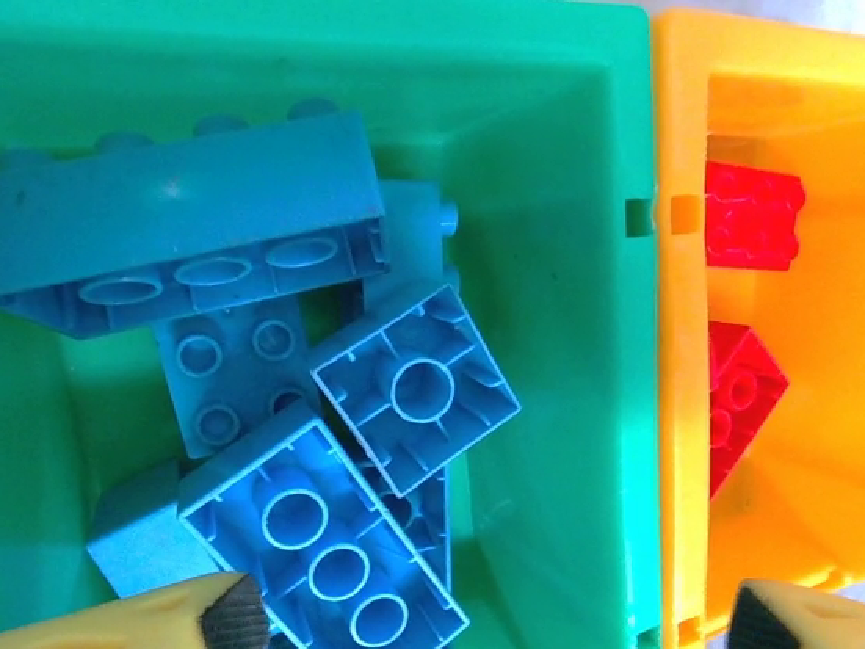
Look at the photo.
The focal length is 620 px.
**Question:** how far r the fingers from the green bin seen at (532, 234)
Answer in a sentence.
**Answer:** The gap from the gripper tips to the green bin seen at (532, 234) is around 3.1in.

